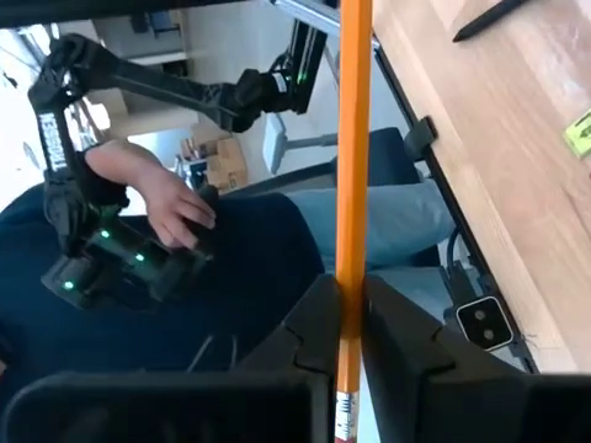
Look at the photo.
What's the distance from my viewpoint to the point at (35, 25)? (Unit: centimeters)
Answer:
41.2 cm
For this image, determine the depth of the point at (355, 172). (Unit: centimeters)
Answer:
9.0 cm
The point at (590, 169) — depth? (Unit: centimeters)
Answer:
24.5 cm
